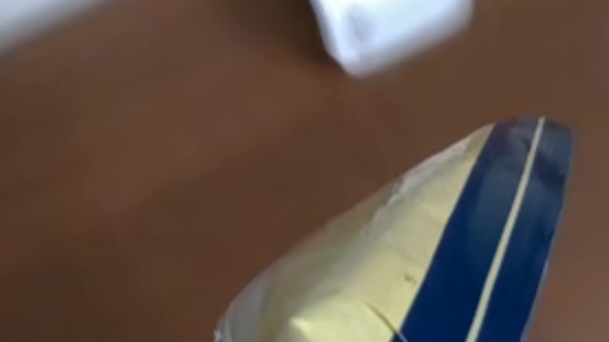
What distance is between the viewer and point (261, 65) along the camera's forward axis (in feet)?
1.538

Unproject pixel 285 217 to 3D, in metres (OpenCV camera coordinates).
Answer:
(-0.011, 0.028, 0.431)

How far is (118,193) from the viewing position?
17.71 inches

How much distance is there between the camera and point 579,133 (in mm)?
426

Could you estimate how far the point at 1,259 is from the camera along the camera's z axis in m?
0.444

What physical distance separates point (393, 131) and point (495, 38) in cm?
9.0

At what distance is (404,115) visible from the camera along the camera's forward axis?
444 mm

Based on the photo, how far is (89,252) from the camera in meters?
0.439

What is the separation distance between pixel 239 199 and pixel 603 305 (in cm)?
21.9

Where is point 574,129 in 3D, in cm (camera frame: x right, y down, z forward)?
(16.2, -2.5, 42.7)

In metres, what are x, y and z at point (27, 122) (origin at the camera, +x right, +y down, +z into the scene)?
(-0.180, -0.031, 0.476)

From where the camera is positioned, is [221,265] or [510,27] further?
[510,27]

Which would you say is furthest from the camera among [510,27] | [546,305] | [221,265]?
[510,27]

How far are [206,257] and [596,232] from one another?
228 mm

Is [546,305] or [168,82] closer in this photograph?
[546,305]

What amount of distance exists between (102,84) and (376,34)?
0.183m

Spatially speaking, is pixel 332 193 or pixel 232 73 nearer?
pixel 332 193

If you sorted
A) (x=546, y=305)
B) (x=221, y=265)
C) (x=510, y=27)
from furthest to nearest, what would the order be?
(x=510, y=27) → (x=221, y=265) → (x=546, y=305)

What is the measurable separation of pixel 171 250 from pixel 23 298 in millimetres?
95

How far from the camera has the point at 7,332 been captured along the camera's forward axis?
0.427 m

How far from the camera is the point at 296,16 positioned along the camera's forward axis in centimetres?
47.8

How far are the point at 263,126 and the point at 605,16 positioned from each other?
0.226 meters

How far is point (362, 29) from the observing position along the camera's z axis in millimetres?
422
